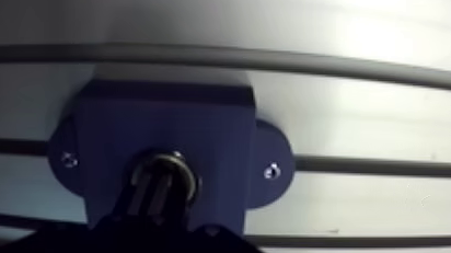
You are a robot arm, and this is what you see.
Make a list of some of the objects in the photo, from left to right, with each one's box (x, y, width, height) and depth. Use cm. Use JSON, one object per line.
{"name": "blue mounting block", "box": [48, 80, 248, 153], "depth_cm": 17.6}
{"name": "metal ring", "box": [131, 151, 68, 53], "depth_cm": 17.2}

